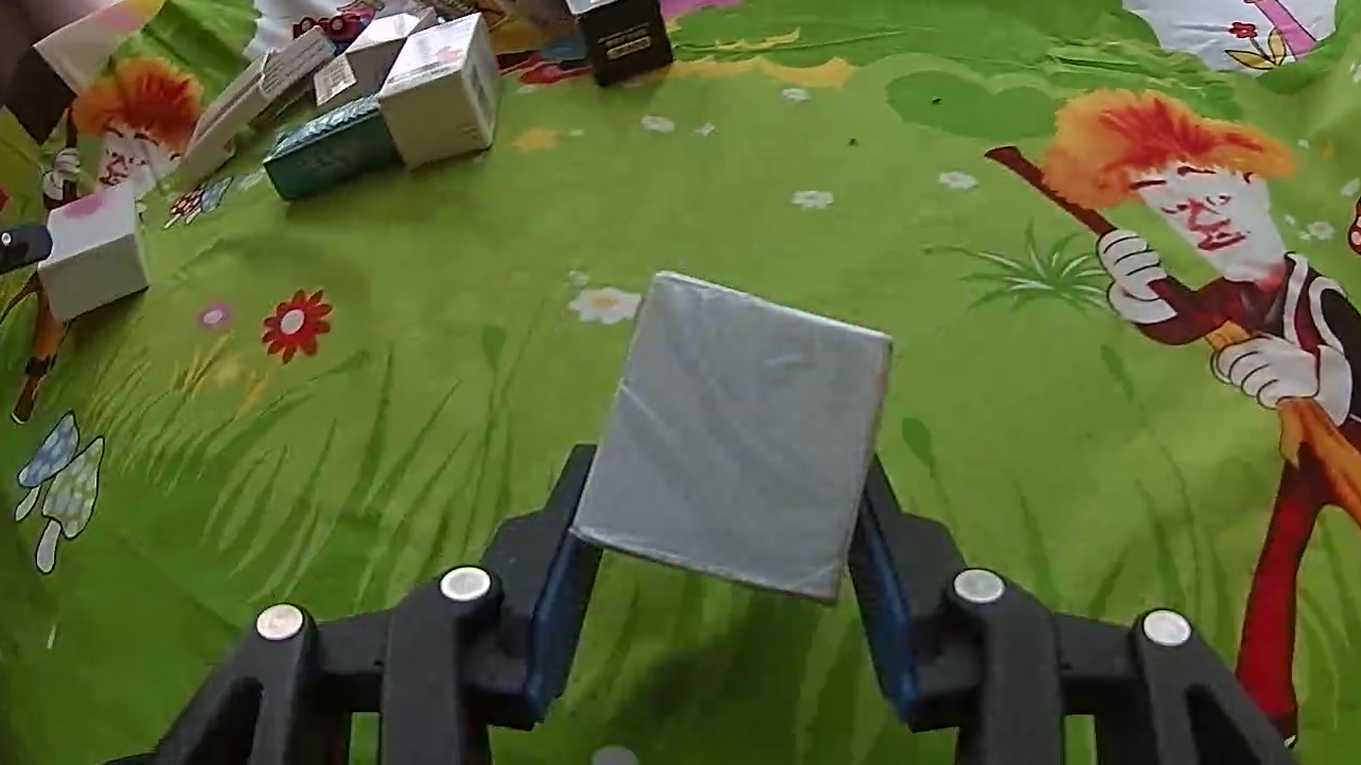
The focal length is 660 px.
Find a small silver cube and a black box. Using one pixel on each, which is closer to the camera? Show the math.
Small silver cube: at (736, 451), depth ≈ 9.4 cm
Black box: at (612, 1), depth ≈ 26.2 cm
Compare the depths: 9.4 < 26.2
Closer to the camera: small silver cube
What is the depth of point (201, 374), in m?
0.194
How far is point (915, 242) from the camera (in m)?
0.194
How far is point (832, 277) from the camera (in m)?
0.188
